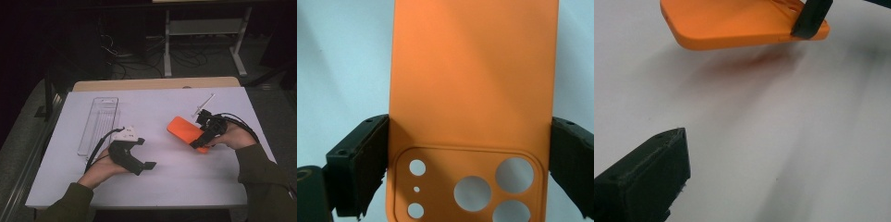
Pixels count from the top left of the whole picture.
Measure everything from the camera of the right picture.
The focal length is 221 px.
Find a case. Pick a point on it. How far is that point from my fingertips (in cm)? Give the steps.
Where the fingertips would meet: at (796, 134), depth: about 11.2 cm
Case: at (733, 23), depth: about 18.2 cm
Forward = object depth - fingertip depth = 18.2 - 11.2 = 7.0 cm
Right of the fingertips: about -4.5 cm
Down from the fingertips: about -8.8 cm
Total distance = sqrt(forward^2 + right^2 + down^2) = sqrt(7.0^2 + (-4.5)^2 + (-8.8)^2) = 12.1 cm
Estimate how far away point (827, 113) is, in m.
0.234
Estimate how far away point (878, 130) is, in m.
0.232
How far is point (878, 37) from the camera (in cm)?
35.0
